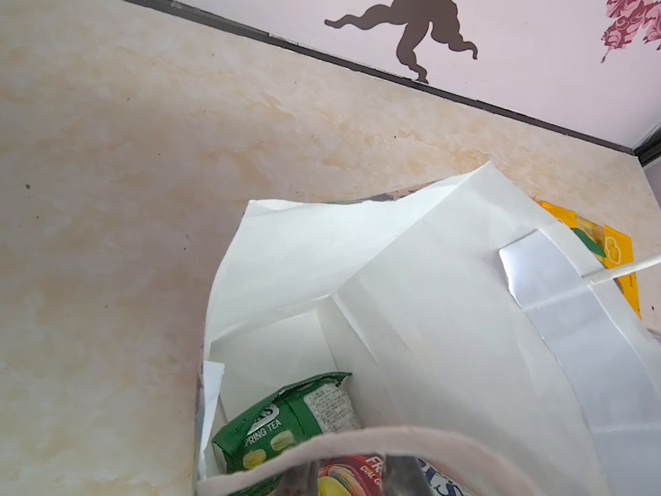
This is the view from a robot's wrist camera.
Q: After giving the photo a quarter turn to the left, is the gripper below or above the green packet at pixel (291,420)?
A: above
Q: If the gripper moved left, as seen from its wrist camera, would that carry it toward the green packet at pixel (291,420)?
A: yes
